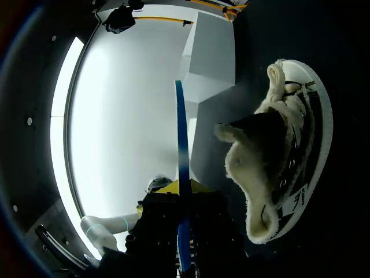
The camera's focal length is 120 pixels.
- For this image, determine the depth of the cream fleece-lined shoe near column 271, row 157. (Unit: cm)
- 7.1 cm
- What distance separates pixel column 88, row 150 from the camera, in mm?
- 1324 mm
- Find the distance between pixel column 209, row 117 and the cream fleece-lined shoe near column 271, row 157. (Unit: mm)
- 442 mm
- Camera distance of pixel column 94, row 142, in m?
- 1.335 m
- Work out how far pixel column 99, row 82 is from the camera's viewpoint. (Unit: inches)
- 49.3 in
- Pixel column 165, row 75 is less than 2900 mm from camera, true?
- Yep
